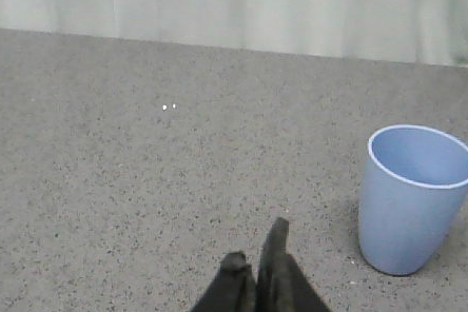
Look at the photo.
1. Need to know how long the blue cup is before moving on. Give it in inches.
4.7 inches
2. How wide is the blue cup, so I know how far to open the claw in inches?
2.8 inches
